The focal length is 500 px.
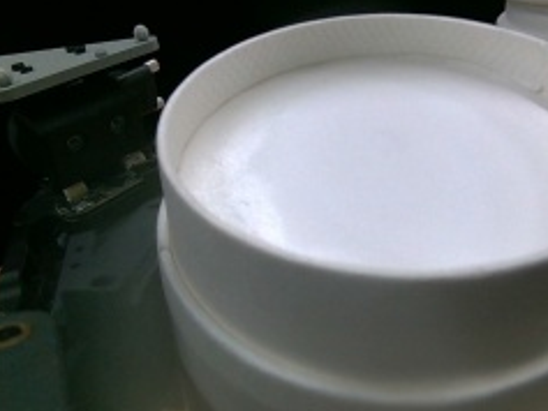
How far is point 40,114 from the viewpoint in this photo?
19.8cm

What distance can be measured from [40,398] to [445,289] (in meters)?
0.043

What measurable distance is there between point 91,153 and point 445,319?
189mm

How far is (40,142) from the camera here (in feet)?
0.648

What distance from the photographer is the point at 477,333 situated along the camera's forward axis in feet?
0.160

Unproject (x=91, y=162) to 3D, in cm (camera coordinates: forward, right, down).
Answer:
(21.3, -7.3, -1.8)

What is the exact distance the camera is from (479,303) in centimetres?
4.7

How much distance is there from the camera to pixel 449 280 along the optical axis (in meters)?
0.045

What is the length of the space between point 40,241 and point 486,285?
0.612ft

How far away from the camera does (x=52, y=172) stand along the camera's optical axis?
0.674 ft

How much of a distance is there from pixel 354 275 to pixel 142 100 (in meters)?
0.191

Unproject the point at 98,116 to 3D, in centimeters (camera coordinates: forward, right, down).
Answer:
(20.7, -6.9, -3.5)

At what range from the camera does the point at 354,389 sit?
0.174 feet

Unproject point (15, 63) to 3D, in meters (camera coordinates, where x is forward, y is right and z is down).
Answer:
(0.204, -0.099, -0.055)

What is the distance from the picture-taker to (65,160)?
0.669ft

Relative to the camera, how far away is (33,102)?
0.658 feet
